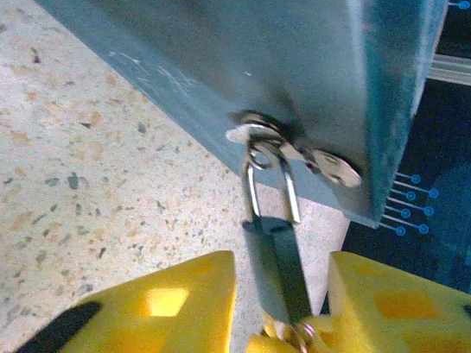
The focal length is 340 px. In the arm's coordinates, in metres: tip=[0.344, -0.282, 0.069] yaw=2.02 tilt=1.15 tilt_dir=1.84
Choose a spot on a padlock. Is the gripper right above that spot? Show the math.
Padlock: at (272, 241)
Going straight down, the gripper lands at: (281, 268)
Error right in the image ≈ -0.002 m
Error up in the image ≈ 0.013 m
Image right, in the arm's axes = (cos(yaw), sin(yaw)) = (cos(2.02), sin(2.02)) = (-0.434, 0.901)
Image up, in the arm's axes = (-sin(yaw), cos(yaw)) = (-0.901, -0.434)
Move = error right × image right + error up × image up = -0.002 × (-0.434, 0.901) + 0.013 × (-0.901, -0.434) = (-0.011, -0.007) m
Target = tip + move = (0.344, -0.282) + (-0.011, -0.007) = (0.333, -0.289) m
Distance to move = √((-0.011)² + (-0.007)²) = 0.013 m
Lined up (within 0.02 m)? 0.013 < 0.02, so yes
